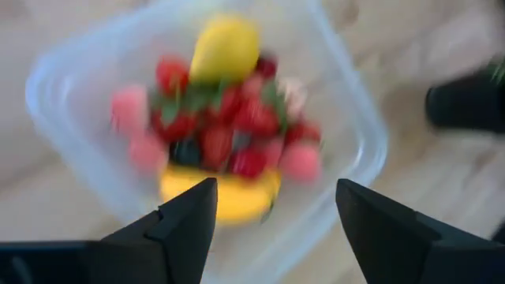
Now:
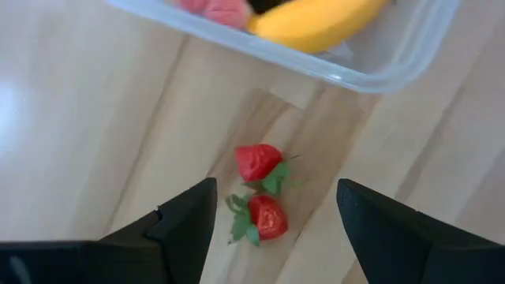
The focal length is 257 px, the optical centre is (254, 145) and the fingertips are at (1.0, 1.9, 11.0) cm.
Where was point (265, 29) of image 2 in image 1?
[167, 188]
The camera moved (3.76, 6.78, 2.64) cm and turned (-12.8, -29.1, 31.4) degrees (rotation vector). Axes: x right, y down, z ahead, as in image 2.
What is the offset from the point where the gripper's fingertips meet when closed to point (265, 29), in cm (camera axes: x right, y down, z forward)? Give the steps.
In image 1: (167, 188)
Lens distortion: small
Without the rotation = (167, 188) rotated by (12.8, 29.1, -31.4) degrees = (314, 134)
Disparity in y = 134 - 29 = 105 px
Pixels from centre = 134 - 145 = -11 px
Depth = (focal length * move down - pixels from centre * move ahead) / disparity = (257 * 6.78 - (-11) * 2.64) / 105 = (1742.46 - (-29.04)) / 105 = 1771.5 / 105 = 16.9 cm
Right of the camera = (x - centre x) * depth / focal length = (265 - 254) * 16.9 / 257 = 0.7 cm
Down from the camera = (y - centre y) * depth / focal length = (29 - 145) * 16.9 / 257 = -7.6 cm
Offset = (right, down, depth) - fingertips = (0.7, -7.6, 16.9) - (1.0, 1.9, 11.0) = (-0.3, -9.5, 5.9) cm
If I closed now, would that point be between the fingertips? no
